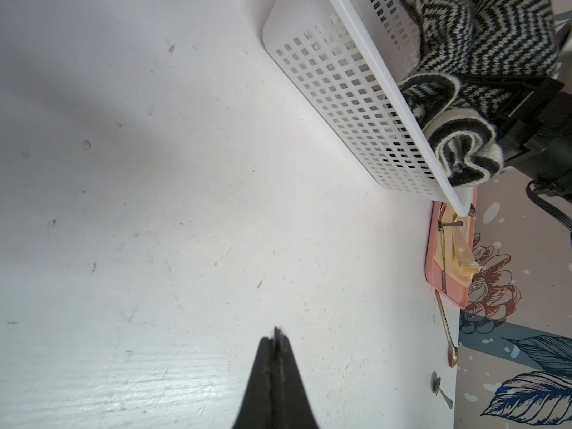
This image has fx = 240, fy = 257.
How far is the surface at column 393, row 87 from where the picture was taken? Use a full sentence.
As far as I can tell, the surface at column 393, row 87 is 194 millimeters from the camera.
Does the gap between the lens and the scarf at column 487, row 55 exceed 100 millimeters?
Yep.
The surface at column 226, row 16 — depth? Use a full sentence.
In this image, the depth of the surface at column 226, row 16 is roughly 208 millimeters.
From this vantage point, how far off is the surface at column 112, row 271? Use a full sentence.
In camera coordinates, the surface at column 112, row 271 has a depth of 150 millimeters.
So how far away from us is the surface at column 474, row 289 in this picture? Use a full sentence.
The surface at column 474, row 289 lies at roughly 729 millimeters from the camera.
From this vantage point, how far off is the surface at column 375, row 70? Use a full sentence.
The camera is separated from the surface at column 375, row 70 by 182 millimeters.
Find the depth of the surface at column 49, row 409. Use a full sentence.
The surface at column 49, row 409 appears at a camera distance of 130 millimeters.
If I'm looking through this camera, how far away is the surface at column 180, row 301? Use a full sentence.
The picture puts the surface at column 180, row 301 at a depth of 179 millimeters.
